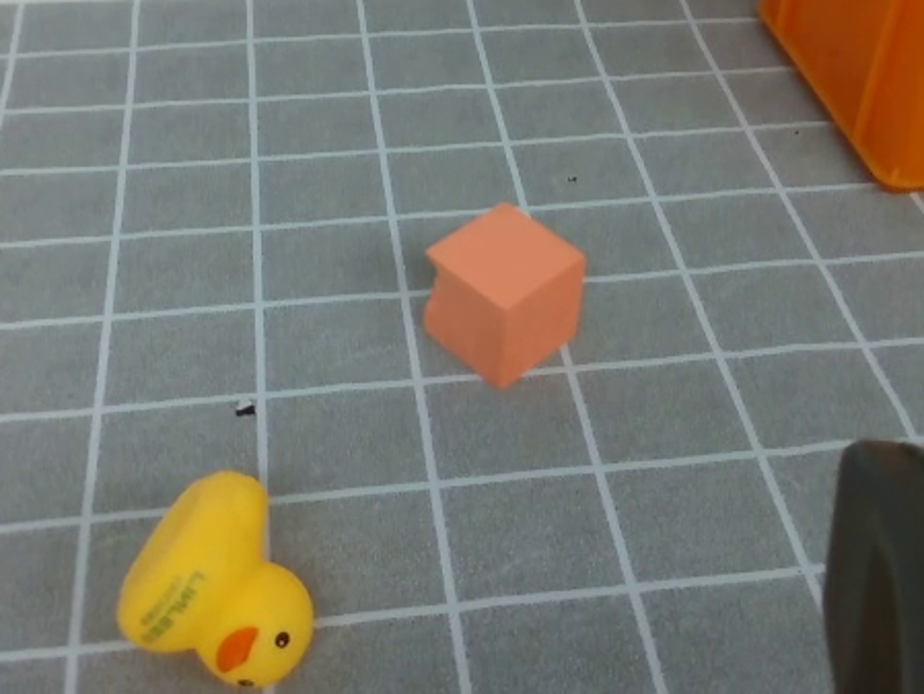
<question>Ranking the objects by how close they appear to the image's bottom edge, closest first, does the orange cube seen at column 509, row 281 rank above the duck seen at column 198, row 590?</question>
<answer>no</answer>
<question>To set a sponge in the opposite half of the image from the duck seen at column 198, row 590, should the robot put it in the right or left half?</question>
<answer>right</answer>
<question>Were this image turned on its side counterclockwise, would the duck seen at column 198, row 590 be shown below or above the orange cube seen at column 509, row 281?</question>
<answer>below</answer>
